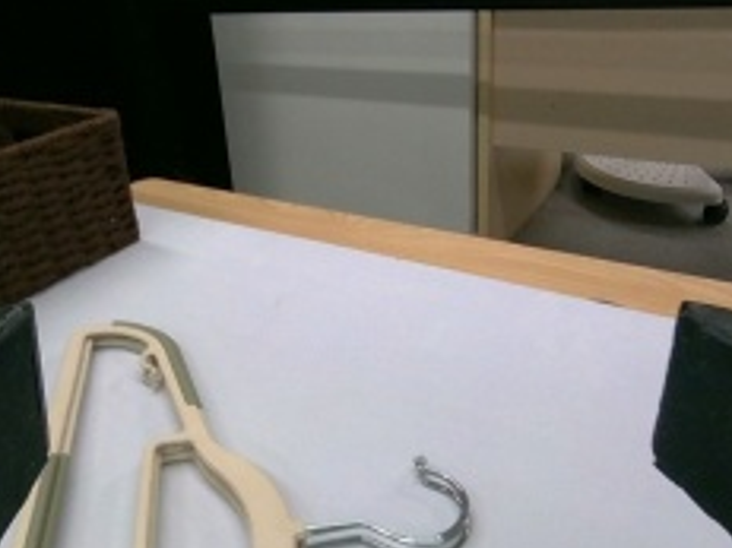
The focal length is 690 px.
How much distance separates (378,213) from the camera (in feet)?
5.872

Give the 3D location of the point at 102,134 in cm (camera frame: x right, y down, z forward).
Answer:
(-21.7, -11.5, 54.8)

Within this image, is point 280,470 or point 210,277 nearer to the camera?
point 280,470

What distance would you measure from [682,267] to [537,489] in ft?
4.876

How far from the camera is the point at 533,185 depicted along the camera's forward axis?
192.9 cm

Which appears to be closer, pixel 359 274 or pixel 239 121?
pixel 359 274

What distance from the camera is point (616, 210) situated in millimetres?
1949

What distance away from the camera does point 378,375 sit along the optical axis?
416mm

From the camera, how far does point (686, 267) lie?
1670 mm

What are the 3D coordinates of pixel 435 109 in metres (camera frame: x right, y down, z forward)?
(0.152, -0.372, 1.590)

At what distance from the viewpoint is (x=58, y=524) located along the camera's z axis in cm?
32.2

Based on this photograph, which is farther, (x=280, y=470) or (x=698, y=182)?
(x=698, y=182)

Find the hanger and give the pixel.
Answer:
(169, 540)

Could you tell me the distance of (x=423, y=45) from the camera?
1.534 meters

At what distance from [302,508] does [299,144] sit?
1.552m

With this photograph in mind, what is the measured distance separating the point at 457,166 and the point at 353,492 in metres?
1.356

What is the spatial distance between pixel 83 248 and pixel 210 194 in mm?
195

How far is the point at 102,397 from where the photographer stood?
1.344 ft
